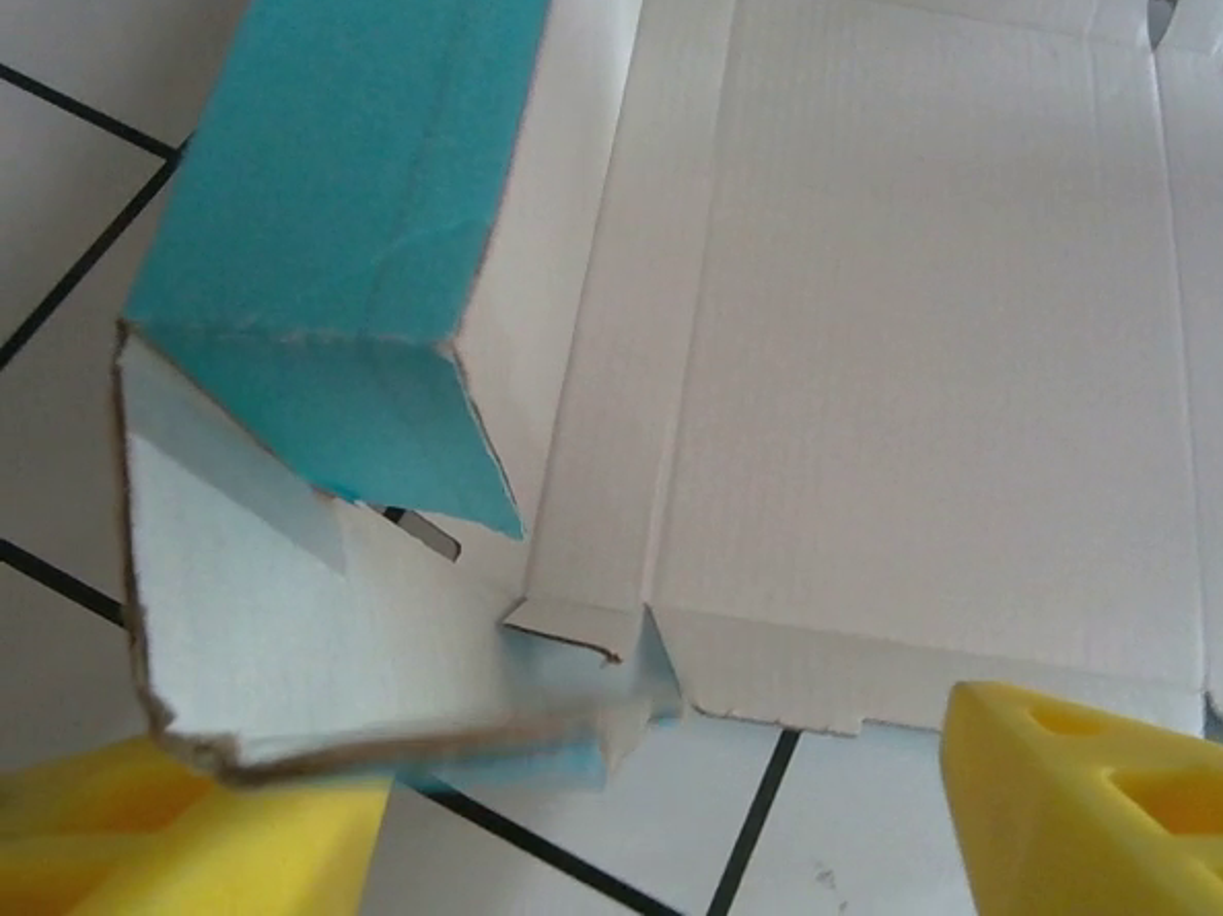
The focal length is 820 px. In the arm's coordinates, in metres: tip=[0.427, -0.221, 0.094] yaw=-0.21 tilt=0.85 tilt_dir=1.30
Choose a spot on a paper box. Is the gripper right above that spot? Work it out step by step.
Paper box: at (913, 412)
Going straight down, the gripper lands at: (635, 738)
Error right in the image ≈ 0.068 m
Error up in the image ≈ 0.076 m
Image right, in the arm's axes = (cos(yaw), sin(yaw)) = (cos(-0.21), sin(-0.21)) = (0.978, -0.208)
Image up, in the arm's axes = (-sin(yaw), cos(yaw)) = (0.208, 0.978)
Move = error right · image right + error up · image up = 0.068 · (0.978, -0.208) + 0.076 · (0.208, 0.978) = (0.082, 0.060) m
New position = tip + move = (0.427, -0.221) + (0.082, 0.060) = (0.509, -0.161) m
Length of the move = √(0.082² + 0.060²) = 0.102 m
Lined up (within 0.02 m)? 0.102 ≥ 0.02, so no
